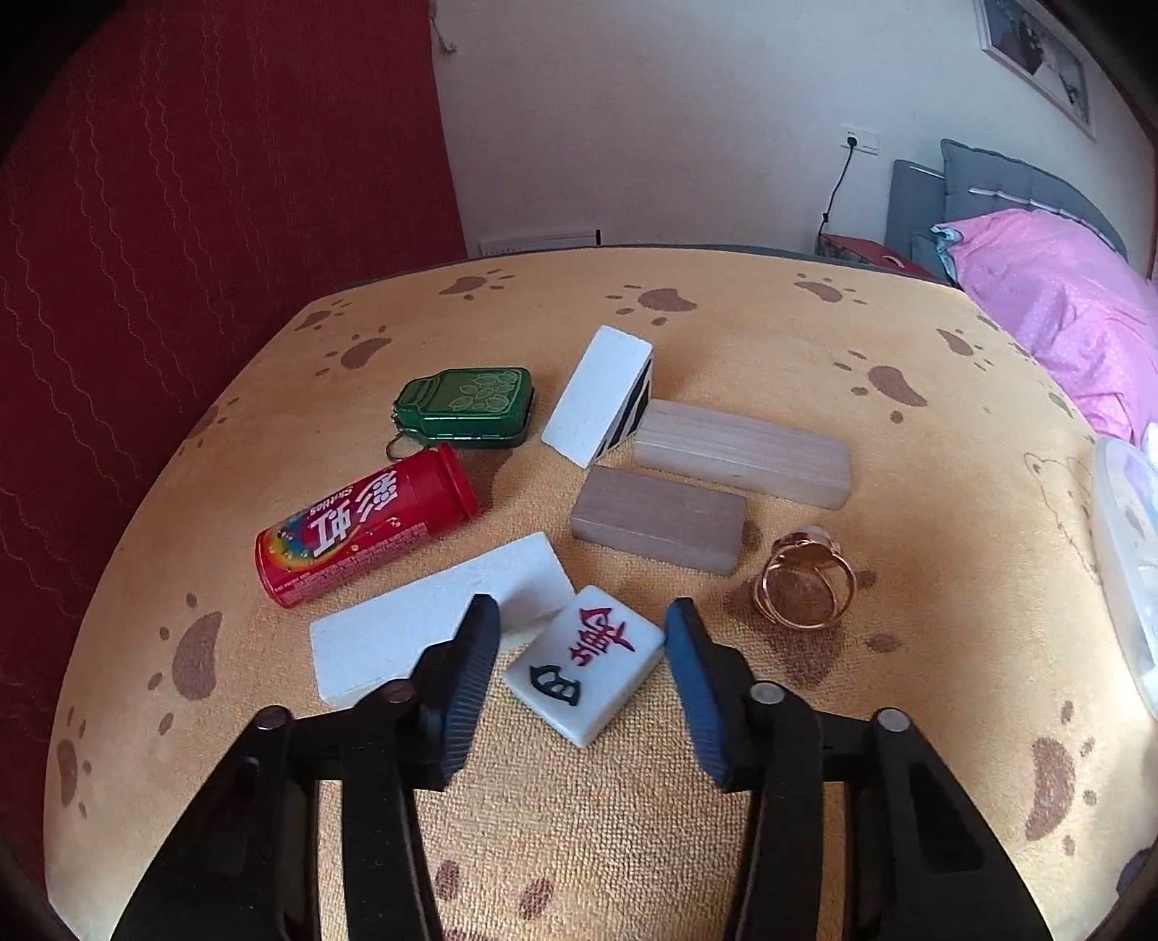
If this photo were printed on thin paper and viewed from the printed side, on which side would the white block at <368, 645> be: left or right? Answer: Left.
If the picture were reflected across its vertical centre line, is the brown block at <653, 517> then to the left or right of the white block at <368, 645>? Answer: Left.
